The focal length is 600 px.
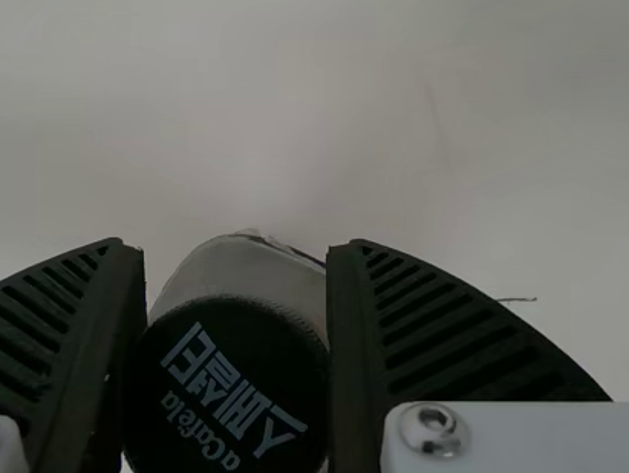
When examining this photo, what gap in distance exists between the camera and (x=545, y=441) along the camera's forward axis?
0.070m

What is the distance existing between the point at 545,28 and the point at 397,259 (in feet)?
0.738

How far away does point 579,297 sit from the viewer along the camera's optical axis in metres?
0.275

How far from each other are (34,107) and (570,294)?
26.5 centimetres

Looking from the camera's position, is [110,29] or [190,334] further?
[110,29]

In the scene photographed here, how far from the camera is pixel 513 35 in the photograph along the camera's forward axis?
0.290 metres

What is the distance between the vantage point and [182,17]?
0.941 ft

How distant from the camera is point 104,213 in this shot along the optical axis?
27.4 centimetres

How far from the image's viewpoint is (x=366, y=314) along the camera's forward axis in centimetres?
10.1

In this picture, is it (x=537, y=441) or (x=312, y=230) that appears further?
(x=312, y=230)

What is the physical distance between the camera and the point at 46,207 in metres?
0.273

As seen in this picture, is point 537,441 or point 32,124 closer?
point 537,441

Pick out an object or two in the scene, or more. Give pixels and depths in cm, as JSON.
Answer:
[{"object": "coffee bottle", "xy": [227, 411], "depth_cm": 10.7}]

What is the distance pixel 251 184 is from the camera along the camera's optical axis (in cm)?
27.7

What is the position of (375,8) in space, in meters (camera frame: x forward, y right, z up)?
(0.290, 0.030, 0.112)

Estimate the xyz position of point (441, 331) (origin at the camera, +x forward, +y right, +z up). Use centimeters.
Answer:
(9.6, 2.0, -1.5)

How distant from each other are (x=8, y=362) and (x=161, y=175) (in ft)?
0.655

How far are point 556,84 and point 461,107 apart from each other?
0.047 meters
